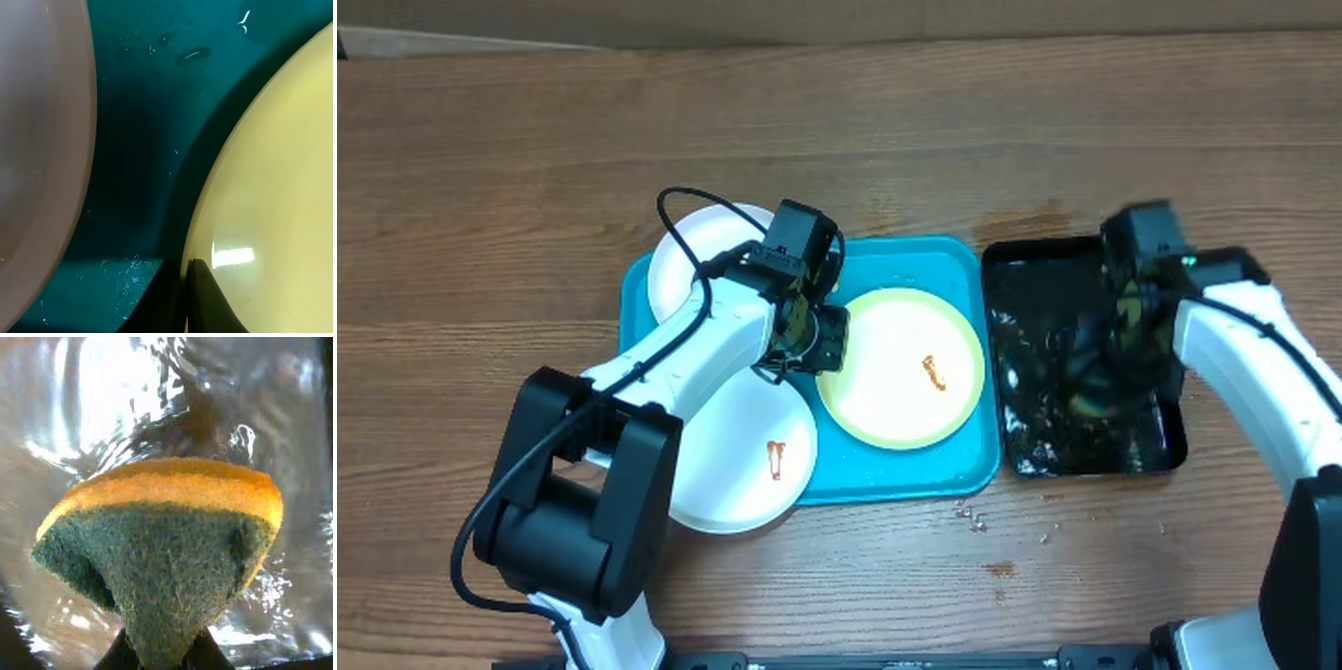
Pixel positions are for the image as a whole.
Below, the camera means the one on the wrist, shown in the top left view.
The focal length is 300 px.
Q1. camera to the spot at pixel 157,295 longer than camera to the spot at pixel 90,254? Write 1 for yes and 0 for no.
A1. 0

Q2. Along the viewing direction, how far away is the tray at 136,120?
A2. about 3.7 in

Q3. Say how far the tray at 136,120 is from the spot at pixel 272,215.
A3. about 2.2 in

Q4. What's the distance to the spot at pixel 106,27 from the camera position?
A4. about 3.4 in

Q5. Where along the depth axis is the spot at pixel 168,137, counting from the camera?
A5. about 3.8 in

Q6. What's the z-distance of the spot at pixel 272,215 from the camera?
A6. about 3.9 in

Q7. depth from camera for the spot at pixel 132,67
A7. about 3.5 in

